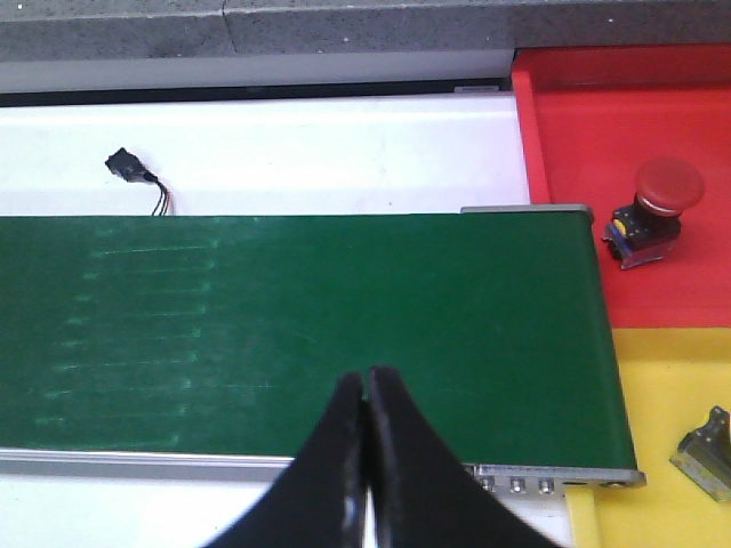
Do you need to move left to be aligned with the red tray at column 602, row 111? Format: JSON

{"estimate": false}

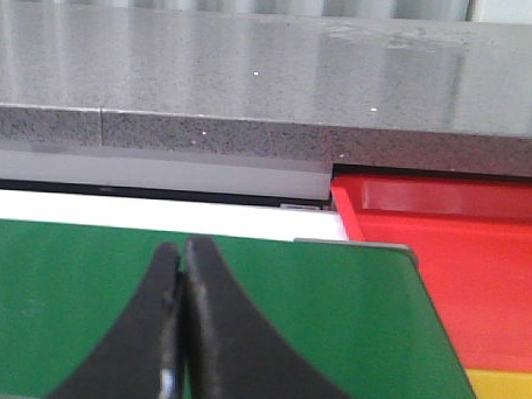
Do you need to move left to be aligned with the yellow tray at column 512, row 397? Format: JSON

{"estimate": false}

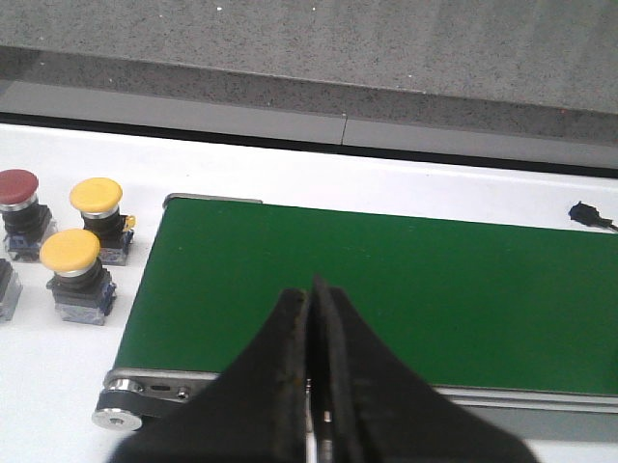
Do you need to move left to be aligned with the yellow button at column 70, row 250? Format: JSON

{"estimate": true}

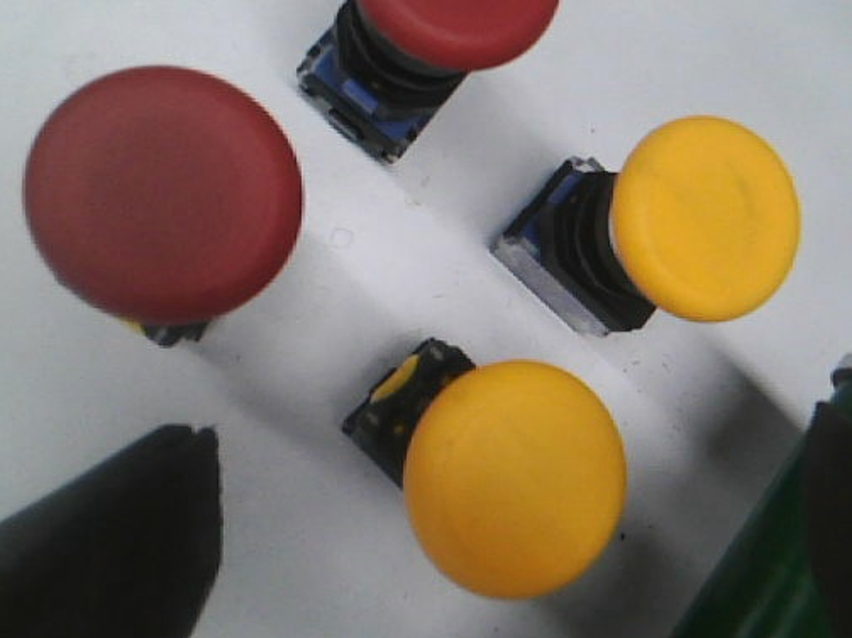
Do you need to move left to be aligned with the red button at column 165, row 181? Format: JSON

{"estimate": true}

